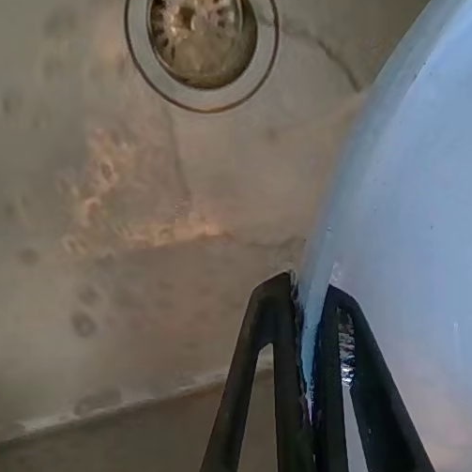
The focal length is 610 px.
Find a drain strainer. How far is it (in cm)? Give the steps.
Pixel: (200, 19)
Opposite edges: (129, 45), (276, 45)
Apparent span = 276 - 129 = 147 px
True span ~ 11.6 cm
Distance = focal length * true span / apparent span = 610 * 11.6 / 147 = 48.1 cm
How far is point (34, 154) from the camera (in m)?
0.443
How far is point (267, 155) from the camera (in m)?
0.495
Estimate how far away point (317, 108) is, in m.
0.501
